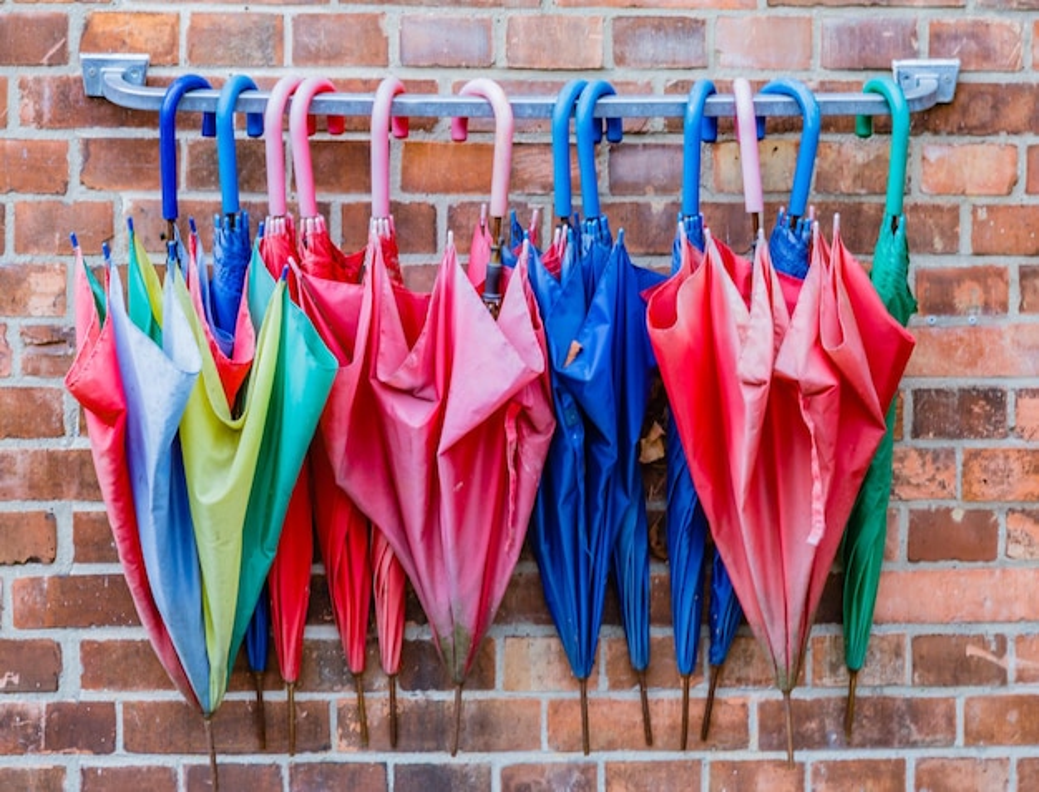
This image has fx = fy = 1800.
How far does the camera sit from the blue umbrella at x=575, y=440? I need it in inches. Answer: About 74.3 in.
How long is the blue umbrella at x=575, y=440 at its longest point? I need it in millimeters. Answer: Maybe 705 mm.
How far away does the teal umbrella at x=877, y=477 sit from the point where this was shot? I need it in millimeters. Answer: Looks like 1936 mm.
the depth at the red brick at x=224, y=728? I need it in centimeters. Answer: I'd estimate 200.4 cm.
